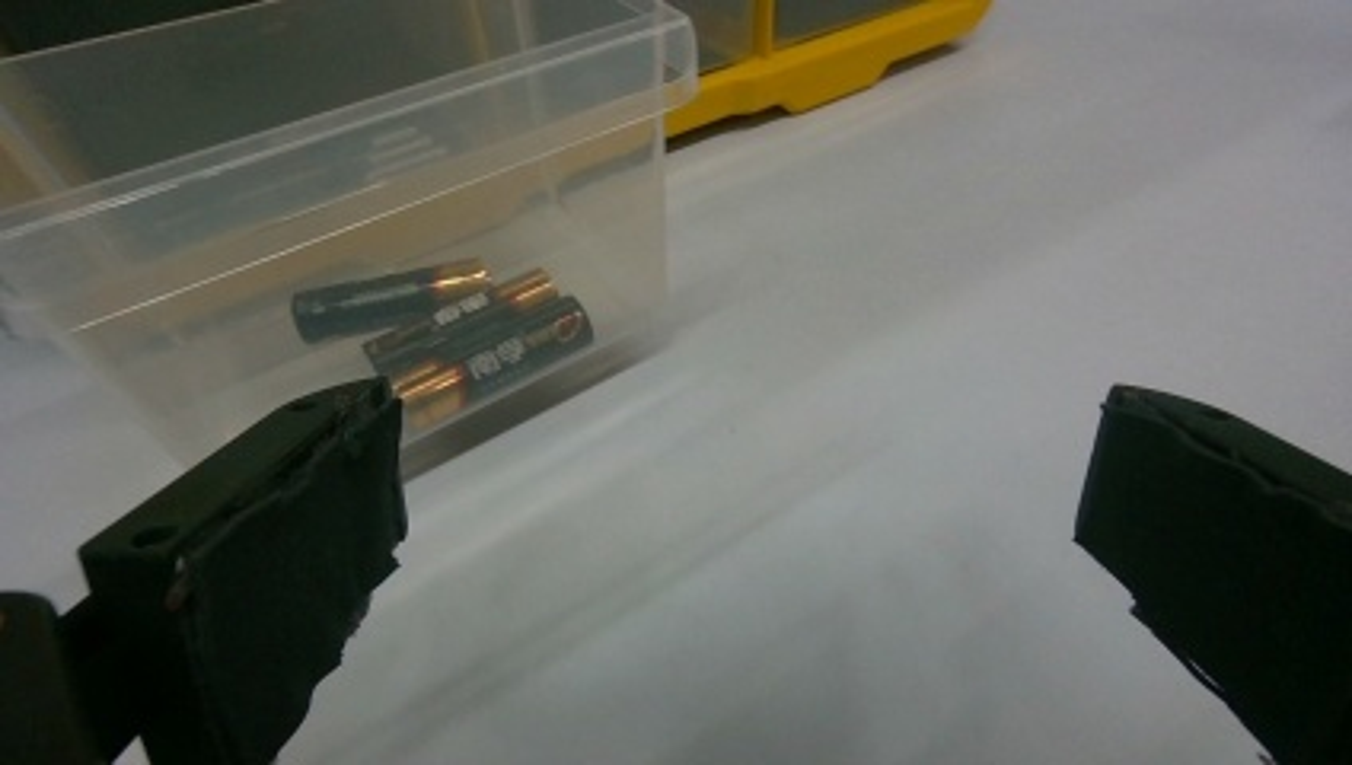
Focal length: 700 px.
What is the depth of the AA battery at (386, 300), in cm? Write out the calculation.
Physical size ≈ 3.8 cm
Edge pixels: (293, 319), (490, 280)
Size in the image = √((490 - 293)² + (319 - 280)²) = 201 px
Depth = focal length × physical size / size in the image = 700 × 3.8 / 201 = 13.2 cm
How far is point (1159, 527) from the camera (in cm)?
6.8
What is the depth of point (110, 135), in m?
0.187
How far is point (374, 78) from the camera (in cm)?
22.0
